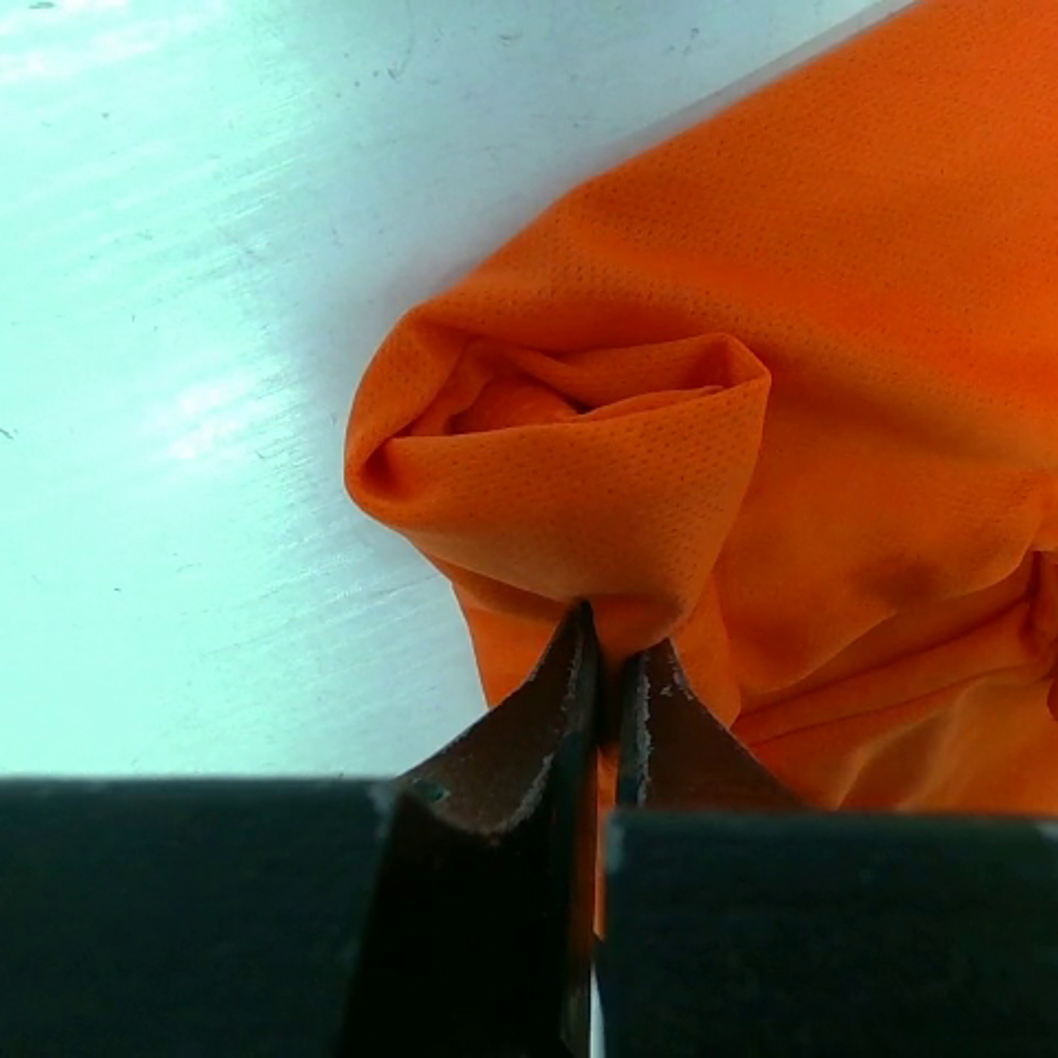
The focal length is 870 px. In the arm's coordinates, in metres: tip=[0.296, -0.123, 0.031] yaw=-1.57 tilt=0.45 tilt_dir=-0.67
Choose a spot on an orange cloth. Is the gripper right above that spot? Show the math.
Orange cloth: at (933, 386)
Spot straight below the gripper: (597, 574)
Error right in the image ≈ 0.061 m
Error up in the image ≈ 0.036 m
Image right, in the arm's axes = (cos(yaw), sin(yaw)) = (cos(-1.57), sin(-1.57)) = (0.001, -1.000)
Image up, in the arm's axes = (-sin(yaw), cos(yaw)) = (1.000, 0.001)
Move = error right × image right + error up × image up = 0.061 × (0.001, -1.000) + 0.036 × (1.000, 0.001) = (0.036, -0.061) m
Target = tip + move = (0.296, -0.123) + (0.036, -0.061) = (0.332, -0.184) m
Distance to move = √(0.036² + (-0.061)²) = 0.071 m
Lined up (within 0.02 m)? 0.071 ≥ 0.02, so no
